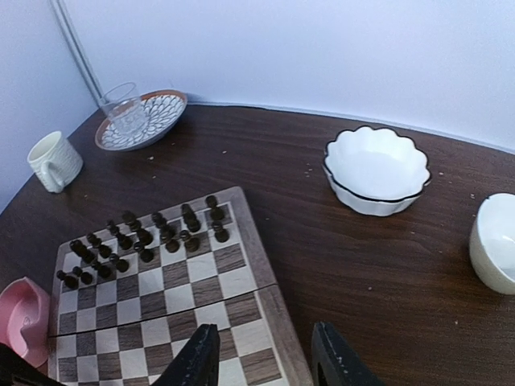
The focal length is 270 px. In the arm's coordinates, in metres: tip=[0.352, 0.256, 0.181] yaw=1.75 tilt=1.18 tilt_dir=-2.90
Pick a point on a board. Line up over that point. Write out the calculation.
Board: pixel (121, 327)
Where the gripper would land: (293, 371)
Gap right in the picture ≈ -0.177 m
Gap up in the picture ≈ 0.035 m
Picture right, in the arm's axes = (cos(yaw), sin(yaw)) = (cos(1.75), sin(1.75)) = (-0.178, 0.984)
Picture up, in the arm's axes = (-sin(yaw), cos(yaw)) = (-0.984, -0.178)
Move = gap right × picture right + gap up × picture up = -0.177 × (-0.178, 0.984) + 0.035 × (-0.984, -0.178) = (-0.003, -0.180) m
New position = tip + move = (0.352, 0.256) + (-0.003, -0.180) = (0.349, 0.076) m
Distance to move = √((-0.003)² + (-0.180)²) = 0.180 m
Lined up before the move (within 0.02 m)? 0.180 ≥ 0.02, so no
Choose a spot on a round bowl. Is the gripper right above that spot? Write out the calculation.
Round bowl: pixel (492, 236)
Where the gripper would land: (293, 371)
Gap right in the picture ≈ 0.250 m
Gap up in the picture ≈ 0.102 m
Picture right, in the arm's axes = (cos(yaw), sin(yaw)) = (cos(1.75), sin(1.75)) = (-0.178, 0.984)
Picture up, in the arm's axes = (-sin(yaw), cos(yaw)) = (-0.984, -0.178)
Move = gap right × picture right + gap up × picture up = 0.250 × (-0.178, 0.984) + 0.102 × (-0.984, -0.178) = (-0.145, 0.228) m
New position = tip + move = (0.352, 0.256) + (-0.145, 0.228) = (0.207, 0.484) m
Distance to move = √((-0.145)² + 0.228²) = 0.270 m
Lined up (within 0.02 m)? 0.270 ≥ 0.02, so no
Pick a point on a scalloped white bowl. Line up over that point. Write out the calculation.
Scalloped white bowl: pixel (378, 173)
Where the gripper would land: (293, 371)
Gap right in the picture ≈ 0.134 m
Gap up in the picture ≈ 0.237 m
Picture right, in the arm's axes = (cos(yaw), sin(yaw)) = (cos(1.75), sin(1.75)) = (-0.178, 0.984)
Picture up, in the arm's axes = (-sin(yaw), cos(yaw)) = (-0.984, -0.178)
Move = gap right × picture right + gap up × picture up = 0.134 × (-0.178, 0.984) + 0.237 × (-0.984, -0.178) = (-0.257, 0.090) m
New position = tip + move = (0.352, 0.256) + (-0.257, 0.090) = (0.095, 0.346) m
Distance to move = √((-0.257)² + 0.090²) = 0.272 m
Lined up before the move (within 0.02 m)? 0.272 ≥ 0.02, so no
